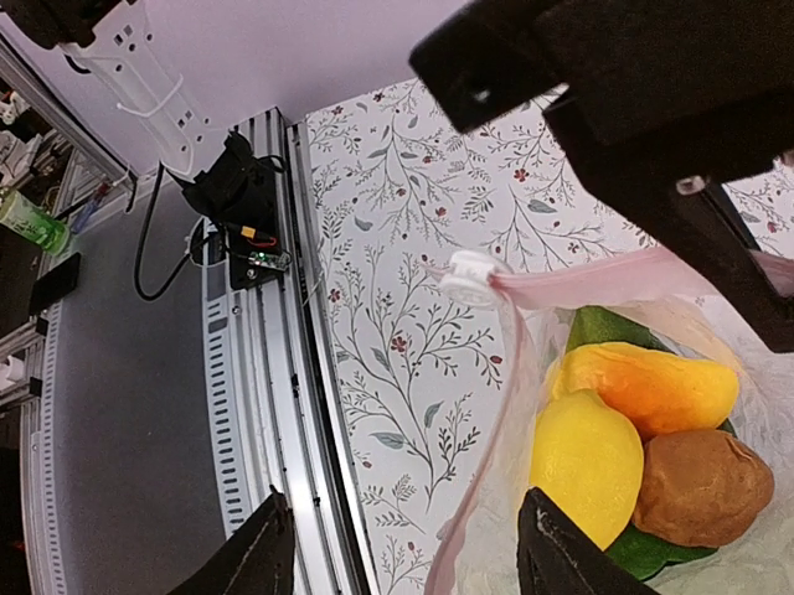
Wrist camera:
Q: With a forward move of 7 cm, do the fingertips end up short of where they'd be level with the brown potato at pixel (707, 486)?
A: no
Q: Can you say whether the gripper must move left to come in line with the brown potato at pixel (707, 486), which is not moving?
A: no
Q: The gripper should line up with the yellow lemon at pixel (588, 459); which way should it move sideways?
A: right
